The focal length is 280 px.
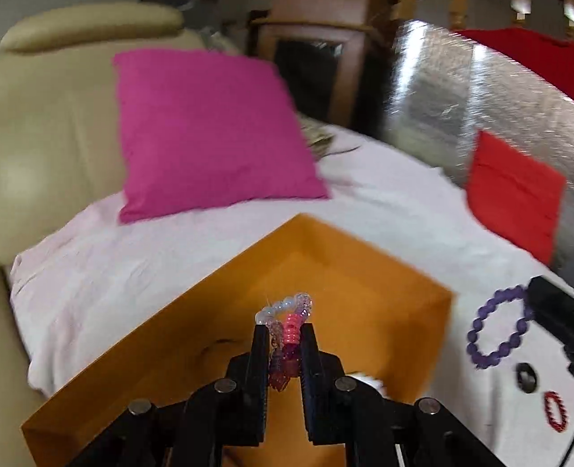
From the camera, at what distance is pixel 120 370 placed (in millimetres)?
171

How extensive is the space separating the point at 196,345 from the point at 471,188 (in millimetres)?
902

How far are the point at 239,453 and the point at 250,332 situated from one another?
0.387ft

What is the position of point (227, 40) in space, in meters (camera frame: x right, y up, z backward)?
(-0.210, 0.728, -0.820)

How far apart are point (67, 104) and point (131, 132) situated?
0.18 meters

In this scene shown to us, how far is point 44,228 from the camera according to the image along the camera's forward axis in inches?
12.68

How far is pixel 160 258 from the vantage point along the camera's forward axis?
0.33 meters

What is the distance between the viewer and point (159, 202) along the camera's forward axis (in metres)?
0.39

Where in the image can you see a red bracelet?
(557, 410)

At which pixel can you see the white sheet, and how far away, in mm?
[123,268], 301 mm

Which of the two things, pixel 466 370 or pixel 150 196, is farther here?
pixel 150 196

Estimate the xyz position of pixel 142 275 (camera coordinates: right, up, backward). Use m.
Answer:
(-0.175, -0.048, -0.298)

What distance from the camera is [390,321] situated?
0.908ft

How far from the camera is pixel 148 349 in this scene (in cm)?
19.3

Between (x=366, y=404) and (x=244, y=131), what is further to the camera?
(x=244, y=131)

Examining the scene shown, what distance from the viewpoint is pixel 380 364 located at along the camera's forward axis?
0.23 m

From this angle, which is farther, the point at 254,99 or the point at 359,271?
the point at 254,99

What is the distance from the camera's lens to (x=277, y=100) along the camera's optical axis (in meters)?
0.53

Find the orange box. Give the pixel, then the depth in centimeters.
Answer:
(392, 286), 28.6 centimeters

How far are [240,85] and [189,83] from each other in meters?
0.10
